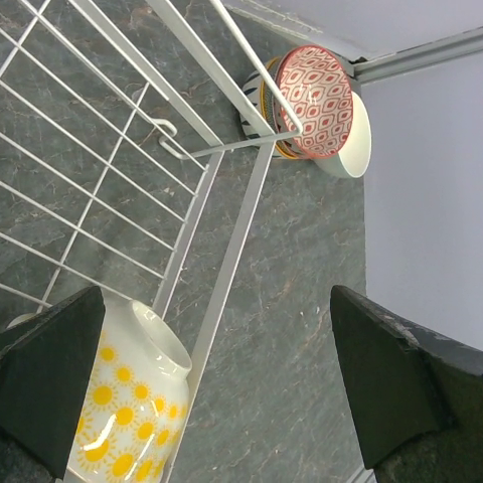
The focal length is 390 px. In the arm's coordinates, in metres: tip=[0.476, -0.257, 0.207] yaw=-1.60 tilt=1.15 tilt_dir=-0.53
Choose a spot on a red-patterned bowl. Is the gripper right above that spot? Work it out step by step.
Red-patterned bowl: pixel (311, 77)
Where the gripper would land: (18, 278)
Error right in the picture ≈ 0.288 m
Error up in the picture ≈ 0.221 m
Picture right, in the arm's axes = (cos(yaw), sin(yaw)) = (cos(-1.60), sin(-1.60)) = (-0.029, -1.000)
Picture up, in the arm's axes = (-sin(yaw), cos(yaw)) = (1.000, -0.029)
Move = error right * picture right + error up * picture up = 0.288 * (-0.029, -1.000) + 0.221 * (1.000, -0.029) = (0.213, -0.294) m
New position = tip + move = (0.476, -0.257) + (0.213, -0.294) = (0.689, -0.551) m
Length of the move = sqrt(0.213^2 + (-0.294)^2) = 0.363 m
Lined up (within 0.02 m)? 0.363 >= 0.02, so no
